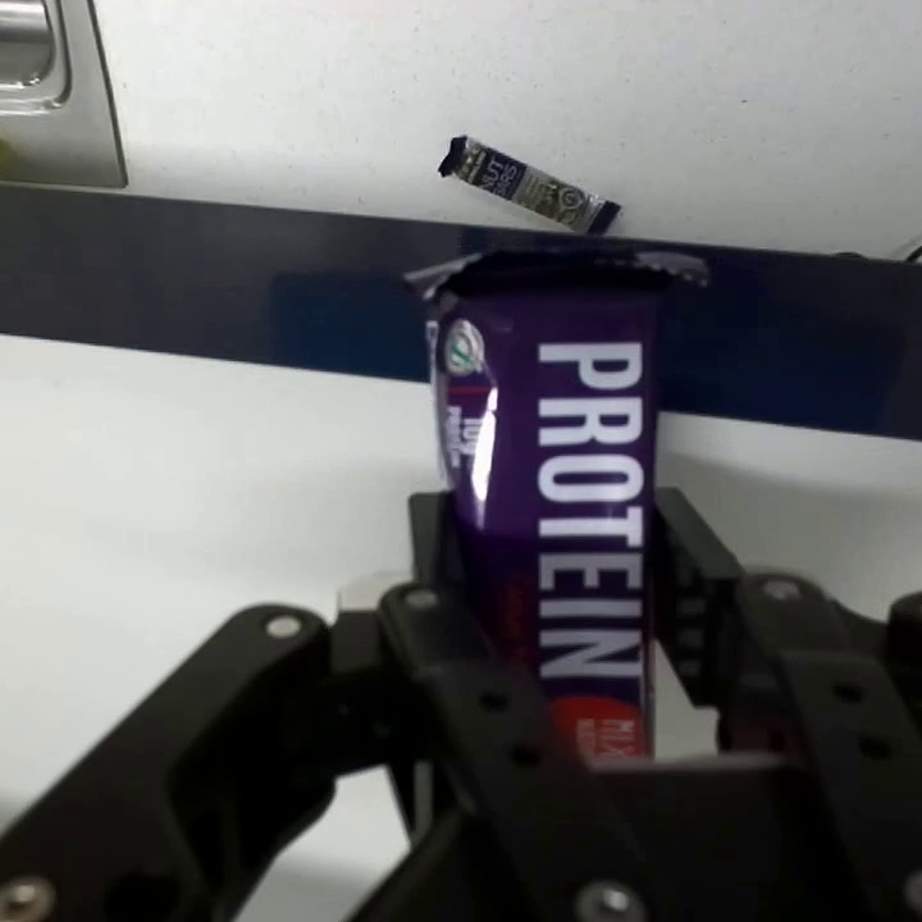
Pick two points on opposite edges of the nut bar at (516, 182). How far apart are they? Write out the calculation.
Real span ≈ 16.3 cm
Edges: (447, 153), (611, 223)
Apparent span = √((611 - 447)² + (223 - 153)²) = 178 px
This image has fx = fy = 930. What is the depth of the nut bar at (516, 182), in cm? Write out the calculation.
Depth = focal length · real span / apparent span = 930 · 16.3 / 178 = 85.2 cm
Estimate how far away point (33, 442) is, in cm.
23.6
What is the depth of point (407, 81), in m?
0.810
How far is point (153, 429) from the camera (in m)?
0.223
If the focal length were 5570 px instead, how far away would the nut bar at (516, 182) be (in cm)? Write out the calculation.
Depth = focal length · real span / apparent span = 5570 · 16.3 / 178 = 510.1 cm
